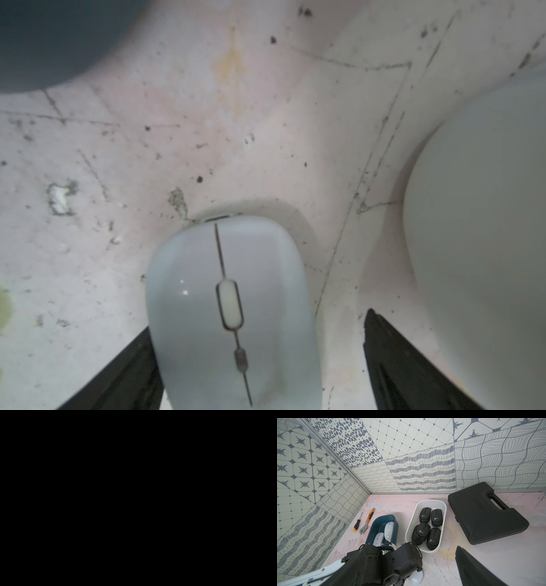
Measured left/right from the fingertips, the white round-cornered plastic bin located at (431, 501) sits 11 cm right.
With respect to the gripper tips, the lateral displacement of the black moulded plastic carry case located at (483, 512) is 29 cm right.
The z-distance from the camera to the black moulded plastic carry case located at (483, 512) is 37 cm.
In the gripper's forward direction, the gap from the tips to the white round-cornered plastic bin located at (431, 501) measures 40 cm.
